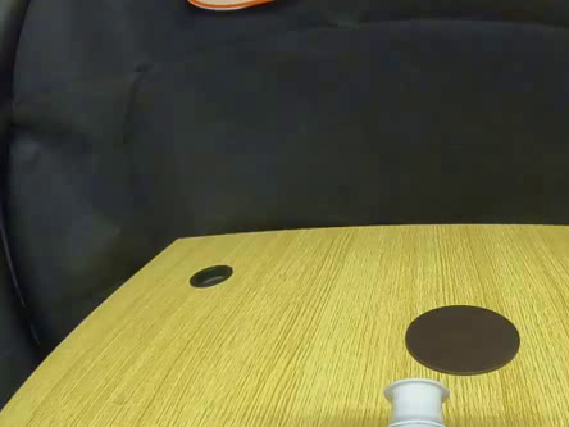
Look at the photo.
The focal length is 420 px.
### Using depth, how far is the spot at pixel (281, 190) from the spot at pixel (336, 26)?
27.8 centimetres

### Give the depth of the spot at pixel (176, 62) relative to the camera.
57.7 centimetres

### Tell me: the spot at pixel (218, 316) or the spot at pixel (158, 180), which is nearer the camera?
The spot at pixel (218, 316)

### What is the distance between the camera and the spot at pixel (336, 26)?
49.0 centimetres

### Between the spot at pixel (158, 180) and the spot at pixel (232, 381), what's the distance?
44.7 centimetres

